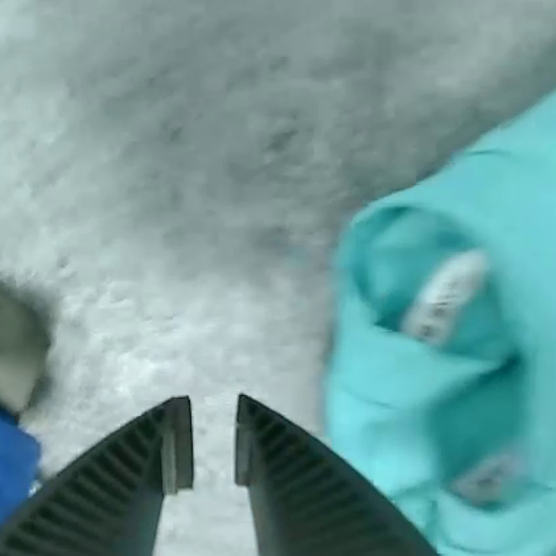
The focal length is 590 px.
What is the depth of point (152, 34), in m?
0.140
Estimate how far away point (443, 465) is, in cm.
15.6
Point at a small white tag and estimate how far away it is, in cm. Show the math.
Position in the image: (456, 280)
Endpoints: (426, 281), (464, 305)
Size in pixels = sqrt((464 - 426)**2 + (305 - 281)**2) = 45 px
True size ~ 1.1 cm
Depth = focal length * true size / size in pixels = 590 * 1.1 / 45 = 14.4 cm
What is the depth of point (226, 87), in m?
0.142
